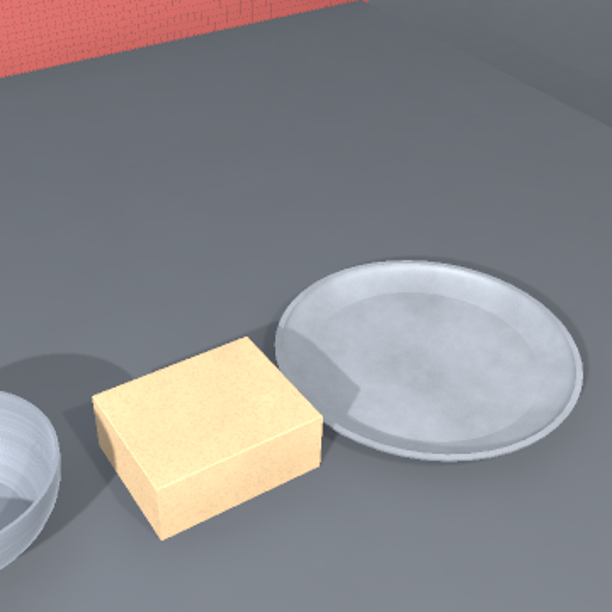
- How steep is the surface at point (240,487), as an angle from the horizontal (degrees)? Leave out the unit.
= 90
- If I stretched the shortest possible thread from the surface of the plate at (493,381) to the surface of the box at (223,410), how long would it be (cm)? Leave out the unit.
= 1.3
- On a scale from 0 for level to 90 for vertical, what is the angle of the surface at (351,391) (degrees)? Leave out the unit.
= 0
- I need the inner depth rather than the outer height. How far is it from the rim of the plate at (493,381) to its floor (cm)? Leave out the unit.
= 1.2
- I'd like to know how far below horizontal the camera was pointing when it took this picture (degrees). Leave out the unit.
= 38
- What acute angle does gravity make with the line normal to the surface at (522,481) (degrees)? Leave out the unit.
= 0
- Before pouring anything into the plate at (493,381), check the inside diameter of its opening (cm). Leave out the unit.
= 21.3
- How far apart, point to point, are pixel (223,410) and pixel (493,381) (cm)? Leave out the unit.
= 21.0
